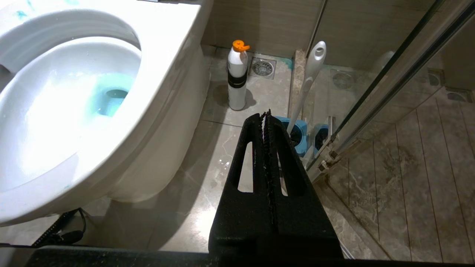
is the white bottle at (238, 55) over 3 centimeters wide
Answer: yes
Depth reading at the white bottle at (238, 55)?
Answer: 65.7 centimeters
